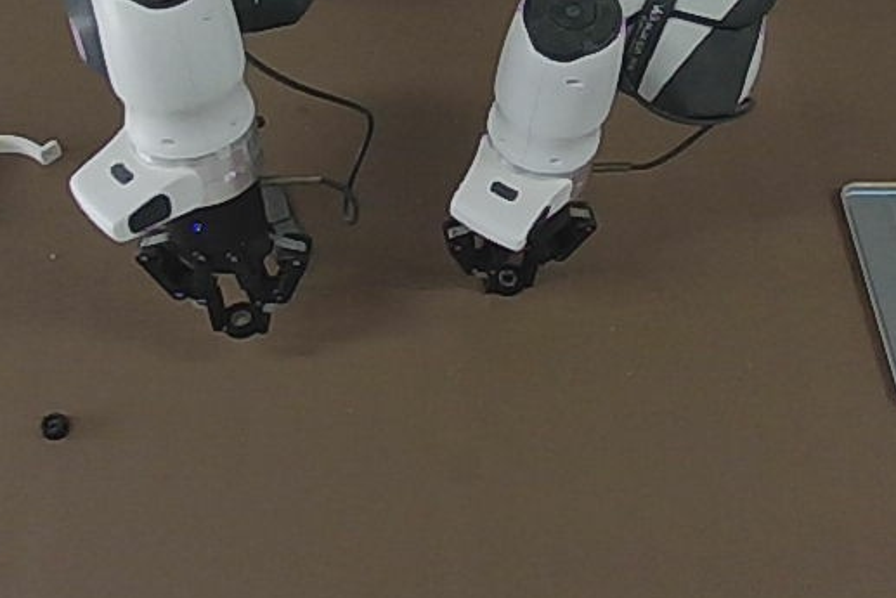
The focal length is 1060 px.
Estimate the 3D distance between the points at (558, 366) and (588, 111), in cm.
29.6
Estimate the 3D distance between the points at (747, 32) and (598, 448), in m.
0.373
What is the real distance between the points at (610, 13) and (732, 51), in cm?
10.6
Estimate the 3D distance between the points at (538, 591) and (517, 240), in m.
0.284
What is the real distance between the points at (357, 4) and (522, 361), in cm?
47.9
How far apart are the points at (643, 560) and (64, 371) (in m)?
0.522
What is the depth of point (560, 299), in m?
0.993
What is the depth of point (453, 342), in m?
0.966
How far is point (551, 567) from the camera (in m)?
0.849
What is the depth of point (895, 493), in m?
0.891
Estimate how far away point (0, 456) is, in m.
0.894
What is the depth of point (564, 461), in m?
0.901
